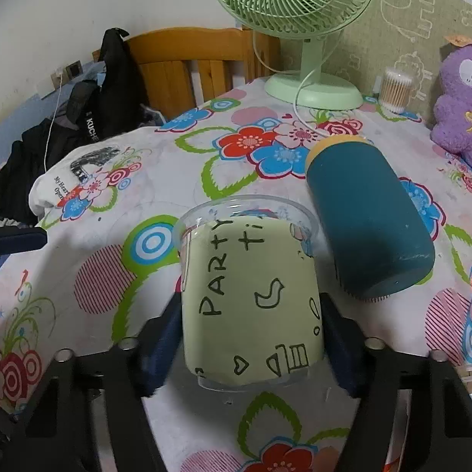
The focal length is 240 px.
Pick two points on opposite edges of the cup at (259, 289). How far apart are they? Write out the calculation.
Actual size ≈ 5.6 cm
Edge pixels: (182, 298), (316, 284)
Apparent size = √((316 - 182)² + (298 - 284)²) = 135 px
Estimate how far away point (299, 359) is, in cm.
7.4
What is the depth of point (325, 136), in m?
0.25
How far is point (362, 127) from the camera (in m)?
0.27
